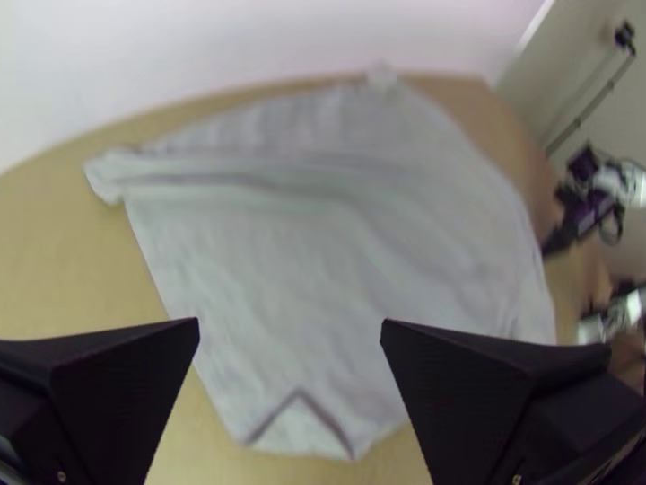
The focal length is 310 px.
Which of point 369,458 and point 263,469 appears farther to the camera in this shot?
point 369,458

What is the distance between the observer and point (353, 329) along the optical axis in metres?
0.346

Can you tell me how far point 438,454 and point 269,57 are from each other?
21.60 inches

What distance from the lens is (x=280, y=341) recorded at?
1.045 feet

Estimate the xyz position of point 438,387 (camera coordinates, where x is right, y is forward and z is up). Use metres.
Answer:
(0.032, 0.073, -0.039)

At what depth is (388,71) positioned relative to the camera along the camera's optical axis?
0.598 metres

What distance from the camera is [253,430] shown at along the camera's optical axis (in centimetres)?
27.1

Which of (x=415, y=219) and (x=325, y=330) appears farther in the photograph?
(x=415, y=219)

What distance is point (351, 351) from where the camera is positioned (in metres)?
0.334

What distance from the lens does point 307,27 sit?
1.413 ft

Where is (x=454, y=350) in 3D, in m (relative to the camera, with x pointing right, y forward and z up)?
(0.033, 0.068, -0.026)

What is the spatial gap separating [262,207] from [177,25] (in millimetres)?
291

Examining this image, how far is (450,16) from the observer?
1.735 feet

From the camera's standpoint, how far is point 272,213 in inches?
14.82

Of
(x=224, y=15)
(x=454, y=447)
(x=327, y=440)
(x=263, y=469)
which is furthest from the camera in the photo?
(x=224, y=15)

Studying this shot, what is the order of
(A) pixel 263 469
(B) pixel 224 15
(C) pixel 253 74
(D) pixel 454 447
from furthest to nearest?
1. (C) pixel 253 74
2. (B) pixel 224 15
3. (A) pixel 263 469
4. (D) pixel 454 447

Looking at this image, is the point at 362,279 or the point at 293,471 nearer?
the point at 293,471

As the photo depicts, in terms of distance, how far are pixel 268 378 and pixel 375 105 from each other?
0.482 m

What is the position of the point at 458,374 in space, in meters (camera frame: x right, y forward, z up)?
(0.034, 0.066, -0.032)

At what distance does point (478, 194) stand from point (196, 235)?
1.521 ft

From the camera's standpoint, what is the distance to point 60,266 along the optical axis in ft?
0.903

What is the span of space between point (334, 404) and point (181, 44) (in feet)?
1.679

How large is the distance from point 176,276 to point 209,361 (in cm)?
10.2
